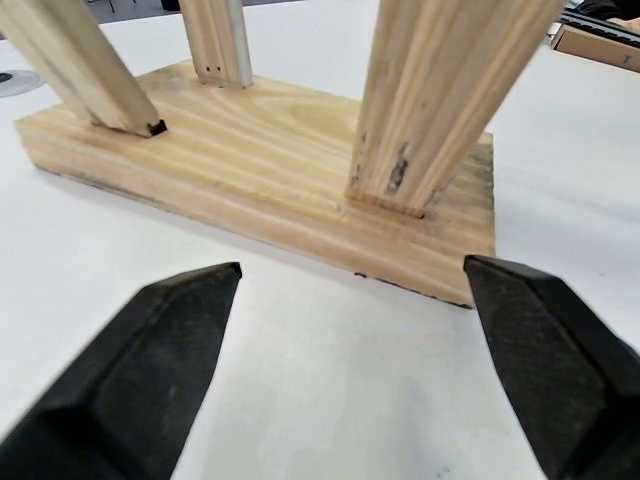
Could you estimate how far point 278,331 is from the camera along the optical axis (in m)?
0.120

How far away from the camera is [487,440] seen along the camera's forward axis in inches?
4.07

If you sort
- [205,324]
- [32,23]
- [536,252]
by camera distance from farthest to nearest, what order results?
[536,252], [32,23], [205,324]

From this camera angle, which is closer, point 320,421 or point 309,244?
point 320,421

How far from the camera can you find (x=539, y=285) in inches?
2.58

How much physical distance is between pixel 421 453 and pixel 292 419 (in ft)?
0.143

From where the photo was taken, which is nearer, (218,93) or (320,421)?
(320,421)

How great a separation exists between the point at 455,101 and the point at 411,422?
108 millimetres

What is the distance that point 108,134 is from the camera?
0.159 m

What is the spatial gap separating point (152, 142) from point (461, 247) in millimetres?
163

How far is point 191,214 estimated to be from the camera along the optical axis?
6.15 inches

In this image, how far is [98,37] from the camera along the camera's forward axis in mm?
131

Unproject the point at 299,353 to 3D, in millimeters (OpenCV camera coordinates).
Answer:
(-14, 37, 115)

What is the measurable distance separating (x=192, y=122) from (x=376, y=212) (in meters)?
0.124

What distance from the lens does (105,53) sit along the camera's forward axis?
13.5 centimetres

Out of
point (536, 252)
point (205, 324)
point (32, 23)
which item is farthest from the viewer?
point (536, 252)

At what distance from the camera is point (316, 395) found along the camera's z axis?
0.106 metres

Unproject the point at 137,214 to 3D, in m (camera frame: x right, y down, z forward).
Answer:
(-0.103, -0.021, 0.156)

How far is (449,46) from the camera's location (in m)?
0.086

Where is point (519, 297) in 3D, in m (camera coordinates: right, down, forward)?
(0.041, 0.009, 0.069)

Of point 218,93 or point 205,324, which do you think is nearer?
point 205,324

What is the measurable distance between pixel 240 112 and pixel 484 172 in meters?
0.152

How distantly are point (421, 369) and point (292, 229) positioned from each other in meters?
0.081
